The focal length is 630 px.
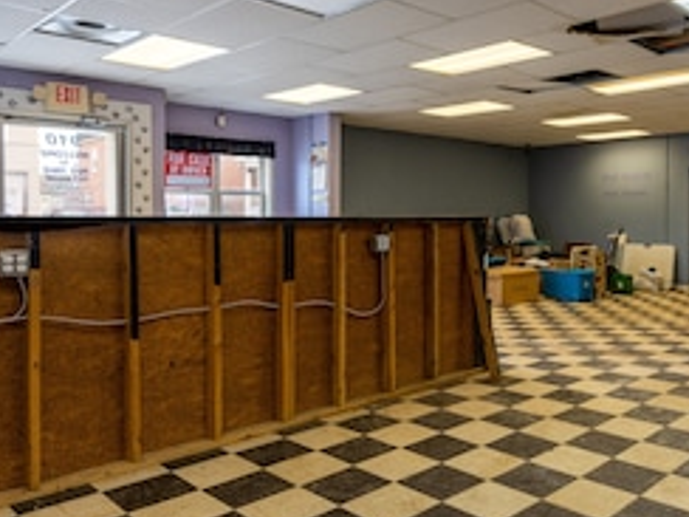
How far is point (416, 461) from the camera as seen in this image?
10.9 feet

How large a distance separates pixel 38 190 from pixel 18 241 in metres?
4.85

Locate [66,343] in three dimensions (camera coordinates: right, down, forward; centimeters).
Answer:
(-124, 39, 343)

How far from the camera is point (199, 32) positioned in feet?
17.7

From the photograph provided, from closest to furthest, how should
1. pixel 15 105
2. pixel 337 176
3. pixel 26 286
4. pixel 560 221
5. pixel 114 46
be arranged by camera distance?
pixel 26 286, pixel 114 46, pixel 15 105, pixel 337 176, pixel 560 221

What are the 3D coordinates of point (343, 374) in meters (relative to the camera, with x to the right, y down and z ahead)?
(0.07, 0.75, 4.28)

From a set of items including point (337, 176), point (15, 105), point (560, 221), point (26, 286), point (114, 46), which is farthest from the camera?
point (560, 221)

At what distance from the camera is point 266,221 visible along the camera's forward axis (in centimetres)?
392

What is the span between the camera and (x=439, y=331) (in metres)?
4.87

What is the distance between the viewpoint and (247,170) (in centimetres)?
1029

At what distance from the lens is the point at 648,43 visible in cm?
498

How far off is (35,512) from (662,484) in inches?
109

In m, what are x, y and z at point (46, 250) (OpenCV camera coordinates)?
(-1.31, -0.05, 3.38)

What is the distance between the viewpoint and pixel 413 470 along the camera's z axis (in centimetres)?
321

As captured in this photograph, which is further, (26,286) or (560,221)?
(560,221)

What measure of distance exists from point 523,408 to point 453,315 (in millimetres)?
1108

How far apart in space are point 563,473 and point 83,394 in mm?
2377

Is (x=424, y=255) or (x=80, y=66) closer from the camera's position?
(x=424, y=255)

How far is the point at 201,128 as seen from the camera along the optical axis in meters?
9.52

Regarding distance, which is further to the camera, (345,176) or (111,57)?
(345,176)

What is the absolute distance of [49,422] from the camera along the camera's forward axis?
338cm

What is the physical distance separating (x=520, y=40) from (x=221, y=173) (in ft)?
19.4

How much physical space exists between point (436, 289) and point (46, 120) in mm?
4812
